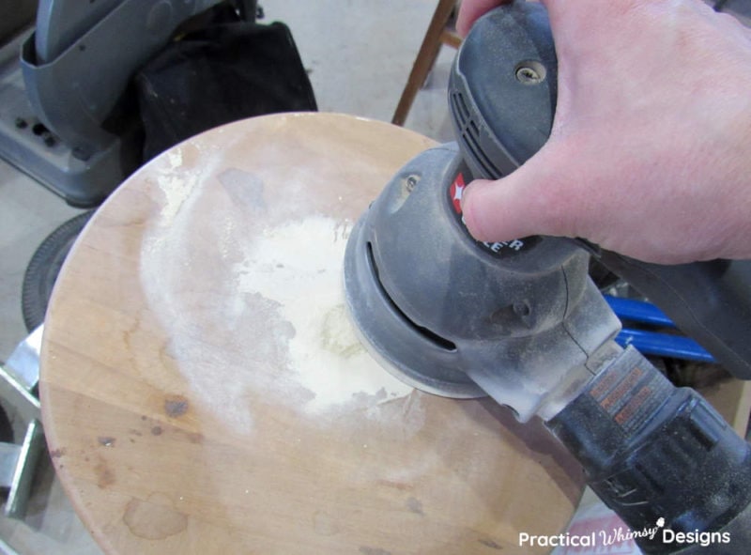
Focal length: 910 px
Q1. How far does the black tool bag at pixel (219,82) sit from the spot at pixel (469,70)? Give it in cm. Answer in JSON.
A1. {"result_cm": 60.3}

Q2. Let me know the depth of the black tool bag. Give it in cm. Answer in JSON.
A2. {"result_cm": 108.9}

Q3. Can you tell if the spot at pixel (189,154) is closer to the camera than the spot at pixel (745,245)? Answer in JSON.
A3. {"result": false}

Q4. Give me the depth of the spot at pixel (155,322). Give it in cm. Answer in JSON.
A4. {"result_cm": 70.8}

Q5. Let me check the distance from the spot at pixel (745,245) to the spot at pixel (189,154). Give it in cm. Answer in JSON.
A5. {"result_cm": 48.0}

